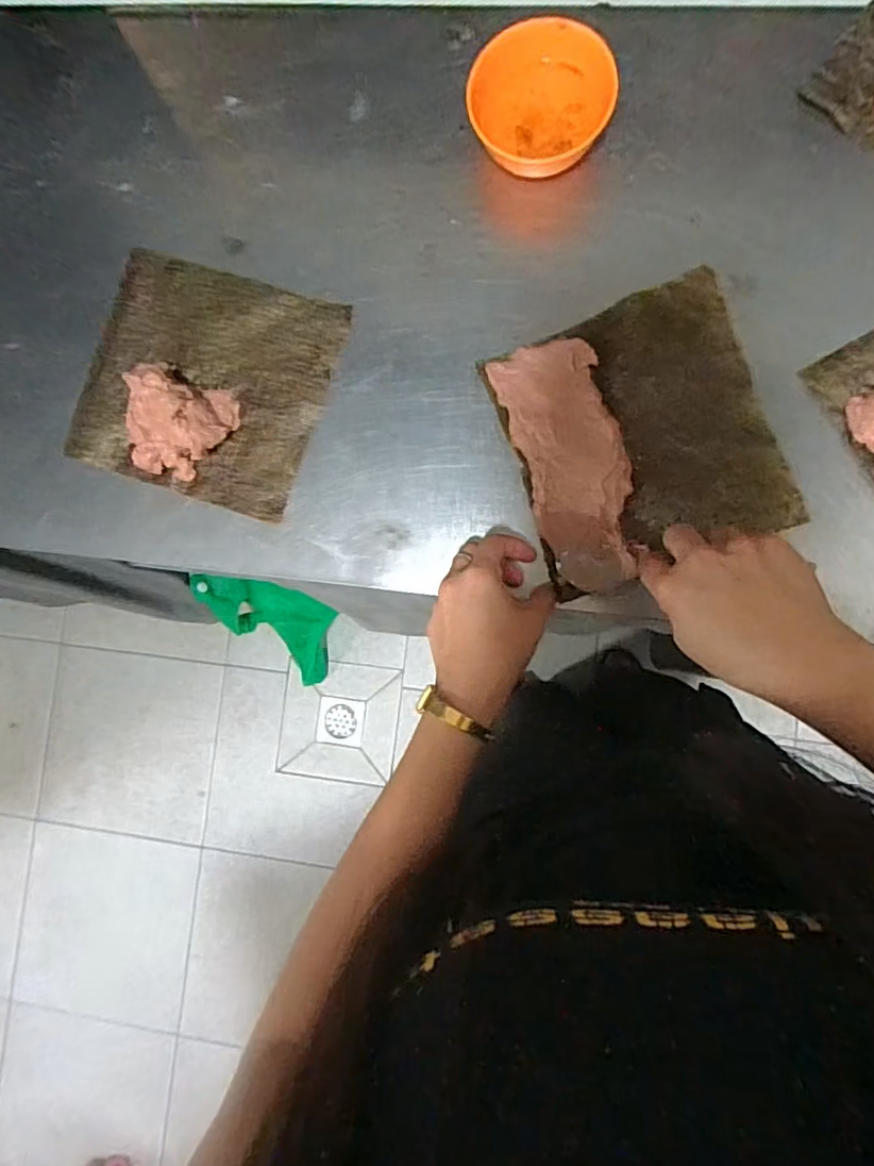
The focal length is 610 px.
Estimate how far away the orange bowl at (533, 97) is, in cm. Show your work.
Opposite edges: (542, 16), (542, 180)
Real size ≈ 12.2 cm
Apparent size = 180 − 16 = 164 px
Depth = focal length × real size / apparent size = 610 × 12.2 / 164 = 45.4 cm
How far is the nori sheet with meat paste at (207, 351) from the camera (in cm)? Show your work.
Opposite edges: (97, 345), (320, 418)
Real size ≈ 18.7 cm
Apparent size = √((320 − 97)² + (418 − 345)²) = 235 px
Depth = focal length × real size / apparent size = 610 × 18.7 / 235 = 48.5 cm
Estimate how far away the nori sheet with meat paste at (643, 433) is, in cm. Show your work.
Opposite edges: (679, 276), (779, 532)
Real size ≈ 20.4 cm
Apparent size = √((779 − 679)² + (532 − 276)²) = 275 px
Depth = focal length × real size / apparent size = 610 × 20.4 / 275 = 45.3 cm
